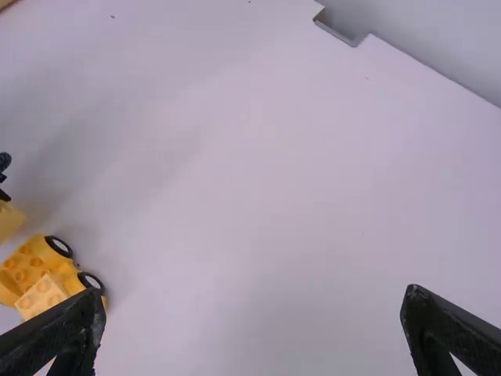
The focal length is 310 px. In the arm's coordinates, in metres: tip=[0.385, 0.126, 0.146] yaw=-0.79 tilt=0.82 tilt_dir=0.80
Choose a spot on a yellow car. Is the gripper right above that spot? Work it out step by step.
Yellow car: pixel (41, 276)
Going straight down, the gripper lands at: (260, 306)
Offset right in the picture ≈ -0.187 m
Offset up in the picture ≈ 0.026 m
Picture right, in the arm's axes = (cos(yaw), sin(yaw)) = (cos(-0.79), sin(-0.79)) = (0.704, -0.710)
Picture up, in the arm's axes = (-sin(yaw), cos(yaw)) = (0.710, 0.704)
Move = offset right × picture right + offset up × picture up = -0.187 × (0.704, -0.710) + 0.026 × (0.710, 0.704) = (-0.113, 0.151) m
New position = tip + move = (0.385, 0.126) + (-0.113, 0.151) = (0.272, 0.277) m
Distance to move = √((-0.113)² + 0.151²) = 0.189 m
Lined up (within 0.02 m)? 0.189 ≥ 0.02, so no
